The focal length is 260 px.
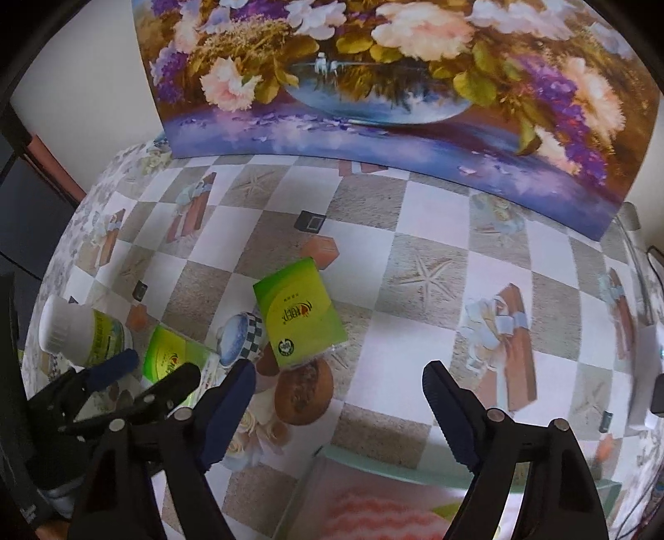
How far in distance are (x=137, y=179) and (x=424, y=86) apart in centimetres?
41.8

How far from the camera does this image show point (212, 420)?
6.9 cm

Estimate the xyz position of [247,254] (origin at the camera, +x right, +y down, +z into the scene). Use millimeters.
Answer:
(-77, -33, 211)

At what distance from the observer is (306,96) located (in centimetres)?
18.9

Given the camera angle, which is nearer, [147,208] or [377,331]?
[377,331]

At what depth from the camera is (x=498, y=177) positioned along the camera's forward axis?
18.7 centimetres

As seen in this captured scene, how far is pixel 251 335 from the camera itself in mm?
185

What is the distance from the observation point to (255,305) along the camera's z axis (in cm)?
19.3

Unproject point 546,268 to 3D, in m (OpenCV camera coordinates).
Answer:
(0.185, -0.021, 0.167)

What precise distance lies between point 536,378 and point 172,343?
0.279 m

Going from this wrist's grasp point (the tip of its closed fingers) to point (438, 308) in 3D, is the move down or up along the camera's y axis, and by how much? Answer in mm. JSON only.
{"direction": "up", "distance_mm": 26}

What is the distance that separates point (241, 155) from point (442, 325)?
0.969ft

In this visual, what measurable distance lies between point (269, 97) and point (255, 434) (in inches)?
11.97

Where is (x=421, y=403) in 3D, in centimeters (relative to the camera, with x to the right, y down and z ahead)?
(5.6, 7.3, 15.0)

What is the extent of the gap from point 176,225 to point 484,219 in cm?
31.9

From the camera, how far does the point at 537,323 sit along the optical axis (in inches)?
6.03

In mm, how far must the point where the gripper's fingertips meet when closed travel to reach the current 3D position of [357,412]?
51

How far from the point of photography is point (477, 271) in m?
0.176

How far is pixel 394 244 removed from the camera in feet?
0.636

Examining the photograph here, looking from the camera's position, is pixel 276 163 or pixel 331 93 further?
pixel 276 163

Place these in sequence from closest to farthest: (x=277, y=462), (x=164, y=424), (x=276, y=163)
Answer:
1. (x=164, y=424)
2. (x=277, y=462)
3. (x=276, y=163)

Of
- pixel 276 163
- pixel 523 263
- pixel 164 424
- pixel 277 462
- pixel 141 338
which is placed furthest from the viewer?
pixel 276 163

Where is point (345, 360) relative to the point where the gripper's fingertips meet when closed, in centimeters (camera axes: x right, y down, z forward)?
(0.5, 0.9, 3.9)

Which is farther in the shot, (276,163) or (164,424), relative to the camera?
(276,163)

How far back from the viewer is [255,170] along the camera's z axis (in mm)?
254

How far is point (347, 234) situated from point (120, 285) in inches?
10.83

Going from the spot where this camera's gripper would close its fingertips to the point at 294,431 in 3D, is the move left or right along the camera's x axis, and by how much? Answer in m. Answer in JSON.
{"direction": "left", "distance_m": 0.030}
